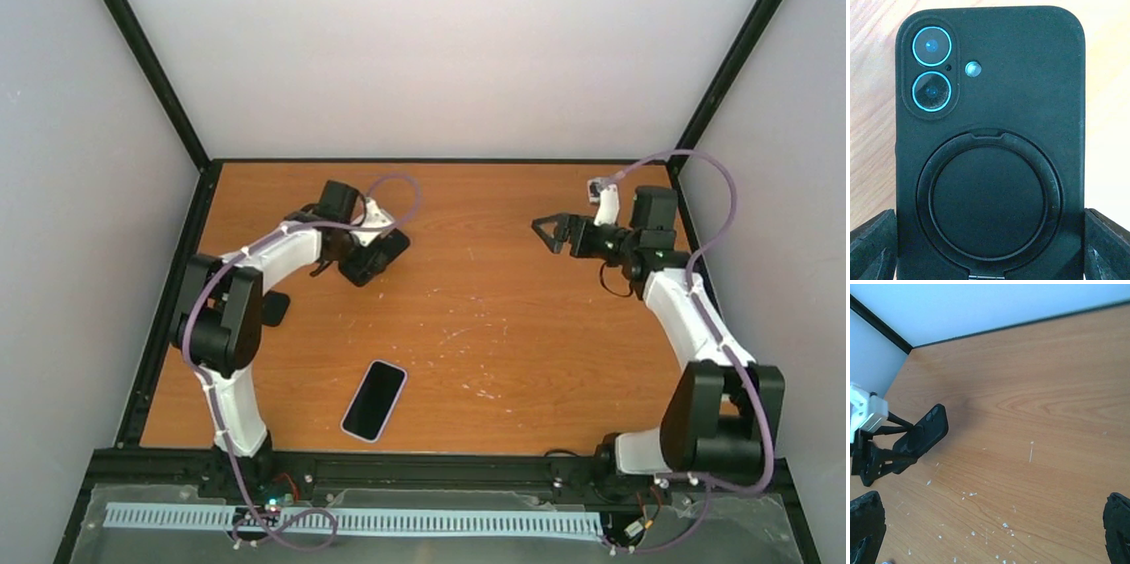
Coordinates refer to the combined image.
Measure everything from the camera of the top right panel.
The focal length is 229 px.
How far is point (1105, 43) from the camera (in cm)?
15.1
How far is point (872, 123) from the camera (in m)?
0.160
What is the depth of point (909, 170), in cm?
8.9
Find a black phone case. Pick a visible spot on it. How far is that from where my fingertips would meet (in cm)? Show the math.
Where the fingertips would meet: at (988, 224), depth: about 9.5 cm
Black phone case: at (993, 116), depth: about 8.6 cm
Ahead = object depth - fingertip depth = 8.6 - 9.5 = -0.9 cm
Right of the fingertips: about 0.2 cm
Down from the fingertips: about -4.4 cm
Distance = sqrt(ahead^2 + right^2 + down^2) = sqrt((-0.9)^2 + 0.2^2 + (-4.4)^2) = 4.5 cm
